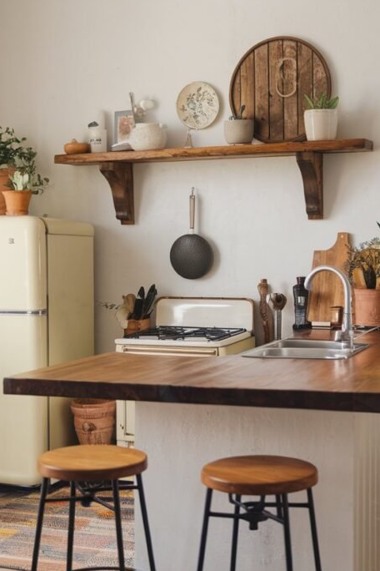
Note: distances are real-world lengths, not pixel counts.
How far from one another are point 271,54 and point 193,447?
254 centimetres

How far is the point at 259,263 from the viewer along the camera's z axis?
4929mm

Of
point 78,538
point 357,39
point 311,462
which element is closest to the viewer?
point 311,462

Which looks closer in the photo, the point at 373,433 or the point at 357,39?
the point at 373,433

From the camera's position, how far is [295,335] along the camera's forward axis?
4392 millimetres

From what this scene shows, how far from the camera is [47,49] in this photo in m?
5.37

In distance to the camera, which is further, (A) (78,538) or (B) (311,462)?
(A) (78,538)

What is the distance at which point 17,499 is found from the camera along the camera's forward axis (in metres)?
4.60

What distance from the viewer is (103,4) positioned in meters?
5.20

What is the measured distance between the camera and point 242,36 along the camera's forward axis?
4.89 metres

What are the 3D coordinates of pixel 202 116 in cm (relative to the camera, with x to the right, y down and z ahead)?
(7, -95, 499)

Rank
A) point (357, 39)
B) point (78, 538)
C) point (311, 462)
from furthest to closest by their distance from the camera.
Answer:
point (357, 39)
point (78, 538)
point (311, 462)

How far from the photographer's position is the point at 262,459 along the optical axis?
271 centimetres

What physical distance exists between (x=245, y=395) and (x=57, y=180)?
3150 millimetres

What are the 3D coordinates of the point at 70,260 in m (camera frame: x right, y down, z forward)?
(-0.68, -0.14, 4.95)

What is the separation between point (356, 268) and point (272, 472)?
7.07 ft

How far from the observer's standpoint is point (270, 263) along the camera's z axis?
193 inches

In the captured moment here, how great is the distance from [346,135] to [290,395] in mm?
2473

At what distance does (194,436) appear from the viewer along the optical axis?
3079mm

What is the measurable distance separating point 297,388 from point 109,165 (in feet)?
9.00

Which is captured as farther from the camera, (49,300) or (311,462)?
(49,300)

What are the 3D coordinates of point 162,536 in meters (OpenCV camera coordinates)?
(-0.10, 0.90, 3.14)

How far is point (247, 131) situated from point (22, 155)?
56.3 inches
